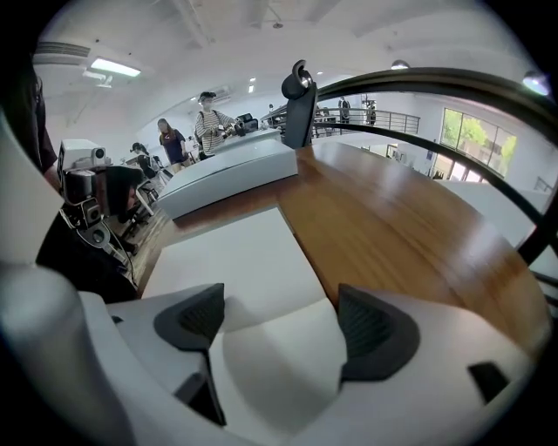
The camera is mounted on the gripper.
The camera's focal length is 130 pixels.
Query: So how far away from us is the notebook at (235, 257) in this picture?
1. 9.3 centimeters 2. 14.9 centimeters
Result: 2
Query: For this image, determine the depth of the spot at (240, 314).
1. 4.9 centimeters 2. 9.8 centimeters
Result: 2
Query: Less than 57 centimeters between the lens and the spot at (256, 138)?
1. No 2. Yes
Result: 1
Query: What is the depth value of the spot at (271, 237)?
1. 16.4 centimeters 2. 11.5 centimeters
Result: 1
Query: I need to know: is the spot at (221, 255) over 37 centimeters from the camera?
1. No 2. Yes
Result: 1
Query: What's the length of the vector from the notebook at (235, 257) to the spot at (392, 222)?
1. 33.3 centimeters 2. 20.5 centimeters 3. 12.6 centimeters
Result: 2
